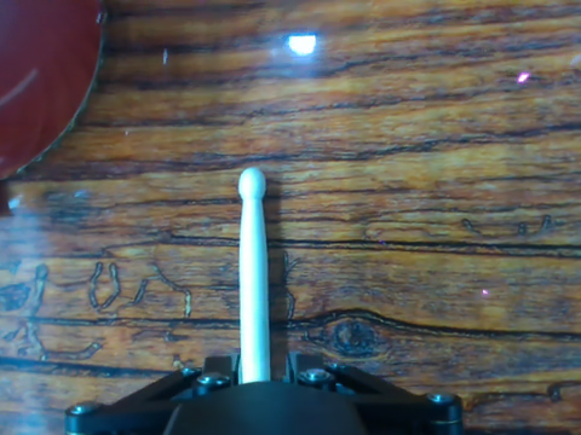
Input: At what distance from the camera does the point at (579, 300) appear?
Output: The camera is 11.1 inches from the point at (579, 300).
Input: Estimate how far from the lens the point at (438, 164) is.
Output: The depth is 11.5 inches.
Input: How far off is the point at (438, 164) from the point at (178, 214)?
Output: 5.7 inches
Input: Tell me the distance from the viewpoint to the point at (178, 214).
Output: Estimated at 12.0 inches.
Input: the depth at the point at (318, 189)?
Output: Roughly 11.7 inches.
Input: What is the distance between the camera and the point at (138, 250)?
Output: Somewhere near 12.0 inches.
